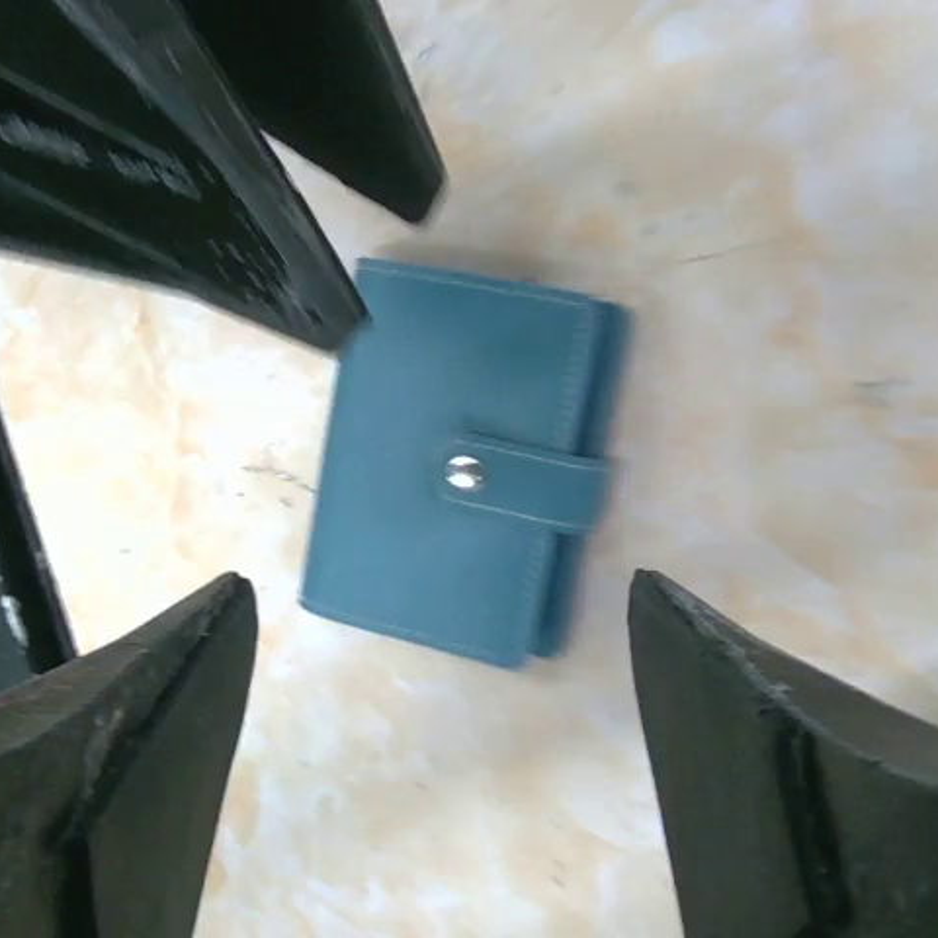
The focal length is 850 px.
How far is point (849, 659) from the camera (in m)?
0.232
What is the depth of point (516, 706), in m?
0.256
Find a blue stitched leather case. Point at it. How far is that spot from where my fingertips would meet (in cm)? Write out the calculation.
Where the fingertips would meet: at (441, 591), depth ≈ 14.9 cm
Blue stitched leather case: at (477, 376), depth ≈ 22.9 cm
Ahead = object depth - fingertip depth = 22.9 - 14.9 = 8.0 cm
Right of the fingertips ≈ 0.8 cm
Down from the fingertips ≈ -4.7 cm
Straight-line distance = √(ahead² + right² + down²) = √(8.0² + 0.8² + (-4.7)²) = 9.3 cm
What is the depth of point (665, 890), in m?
0.251
